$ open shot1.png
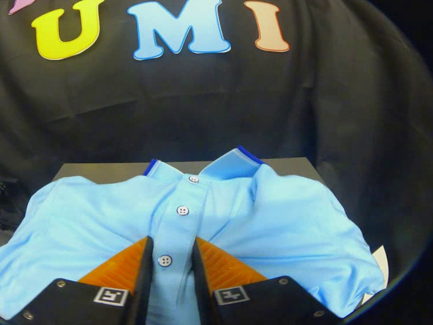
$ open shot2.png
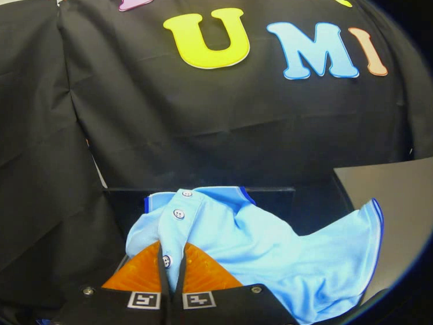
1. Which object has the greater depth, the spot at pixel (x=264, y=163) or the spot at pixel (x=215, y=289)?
spot at pixel (x=264, y=163)
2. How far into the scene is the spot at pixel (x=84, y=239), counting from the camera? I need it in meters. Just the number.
0.623
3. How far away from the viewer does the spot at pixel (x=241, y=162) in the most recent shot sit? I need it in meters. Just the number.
0.844
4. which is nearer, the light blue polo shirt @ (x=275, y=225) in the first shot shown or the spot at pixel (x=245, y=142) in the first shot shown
light blue polo shirt @ (x=275, y=225) in the first shot shown
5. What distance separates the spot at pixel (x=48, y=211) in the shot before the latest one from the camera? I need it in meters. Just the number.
0.129
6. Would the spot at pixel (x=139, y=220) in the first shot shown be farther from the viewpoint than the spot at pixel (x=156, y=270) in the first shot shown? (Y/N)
Y
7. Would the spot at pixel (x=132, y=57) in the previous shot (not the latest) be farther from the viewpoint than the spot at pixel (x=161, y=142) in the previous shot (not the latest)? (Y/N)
N
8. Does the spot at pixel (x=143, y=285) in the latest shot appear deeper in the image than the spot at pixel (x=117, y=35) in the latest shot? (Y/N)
N
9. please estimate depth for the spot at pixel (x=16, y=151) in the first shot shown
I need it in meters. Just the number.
0.498
